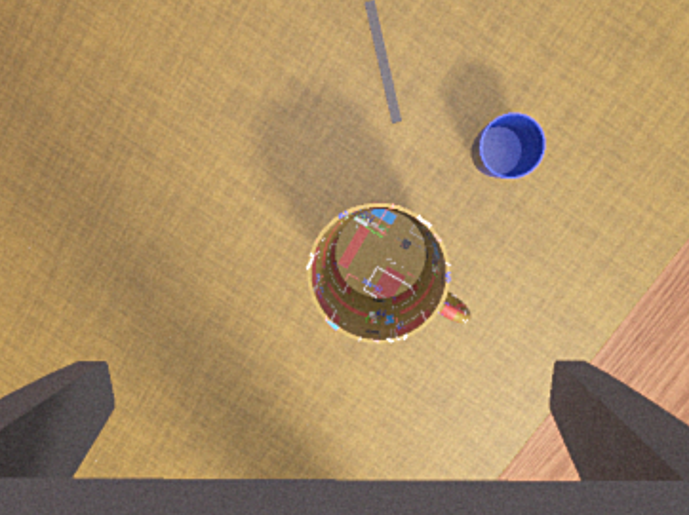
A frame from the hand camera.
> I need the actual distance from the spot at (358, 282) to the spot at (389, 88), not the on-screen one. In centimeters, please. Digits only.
16.7
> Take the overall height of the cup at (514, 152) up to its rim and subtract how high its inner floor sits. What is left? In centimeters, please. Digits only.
5.4
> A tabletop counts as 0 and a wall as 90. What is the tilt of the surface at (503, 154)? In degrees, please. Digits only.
0
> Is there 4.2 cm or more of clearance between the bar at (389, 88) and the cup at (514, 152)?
Yes
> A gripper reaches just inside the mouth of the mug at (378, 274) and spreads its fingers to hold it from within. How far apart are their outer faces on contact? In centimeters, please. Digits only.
9.1
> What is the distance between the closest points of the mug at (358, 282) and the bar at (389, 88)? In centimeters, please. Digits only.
7.0
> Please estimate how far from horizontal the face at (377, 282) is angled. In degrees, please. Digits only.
0
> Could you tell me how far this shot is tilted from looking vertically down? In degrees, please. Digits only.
9
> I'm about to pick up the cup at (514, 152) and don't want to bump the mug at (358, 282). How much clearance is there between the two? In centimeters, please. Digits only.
6.2
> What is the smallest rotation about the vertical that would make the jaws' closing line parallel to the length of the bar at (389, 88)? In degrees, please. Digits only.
77
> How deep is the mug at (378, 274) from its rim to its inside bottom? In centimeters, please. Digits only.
10.6
